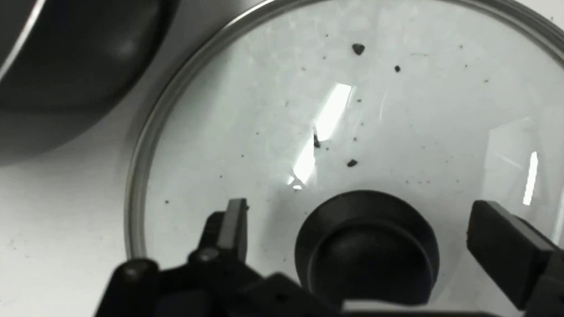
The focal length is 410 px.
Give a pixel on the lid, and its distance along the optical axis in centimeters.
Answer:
[395, 123], 20.1 centimeters

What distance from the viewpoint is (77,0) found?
11.9cm

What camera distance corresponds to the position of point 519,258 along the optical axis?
129 millimetres

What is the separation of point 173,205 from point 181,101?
2.26 inches

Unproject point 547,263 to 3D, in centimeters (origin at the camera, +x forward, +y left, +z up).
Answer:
(11.5, -7.6, -3.0)

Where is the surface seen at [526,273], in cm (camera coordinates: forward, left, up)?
(12.6, -7.6, -3.6)

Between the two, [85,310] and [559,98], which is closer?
[559,98]

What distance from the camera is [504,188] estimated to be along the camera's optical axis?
0.195 m

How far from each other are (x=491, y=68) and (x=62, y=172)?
236mm

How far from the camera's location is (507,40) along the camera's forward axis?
190 millimetres

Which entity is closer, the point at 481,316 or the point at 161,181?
the point at 481,316

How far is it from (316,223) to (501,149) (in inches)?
3.77

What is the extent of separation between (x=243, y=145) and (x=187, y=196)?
0.043 meters

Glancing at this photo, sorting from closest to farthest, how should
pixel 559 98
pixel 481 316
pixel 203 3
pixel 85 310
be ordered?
pixel 481 316
pixel 559 98
pixel 203 3
pixel 85 310

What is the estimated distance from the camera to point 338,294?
0.167m

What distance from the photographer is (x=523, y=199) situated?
19.4 centimetres

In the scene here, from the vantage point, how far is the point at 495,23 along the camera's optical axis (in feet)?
0.623

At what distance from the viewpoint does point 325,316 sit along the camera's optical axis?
0.085 m
